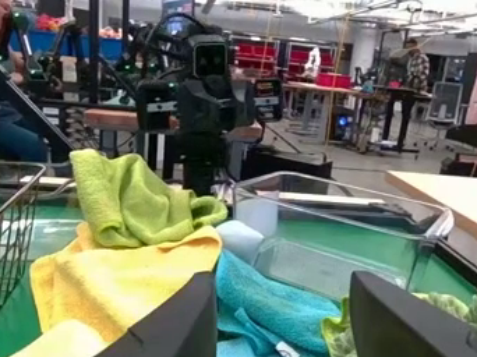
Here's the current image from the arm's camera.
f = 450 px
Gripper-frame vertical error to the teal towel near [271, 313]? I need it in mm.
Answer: Down 157 millimeters.
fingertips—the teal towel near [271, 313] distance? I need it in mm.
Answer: 294 millimeters.
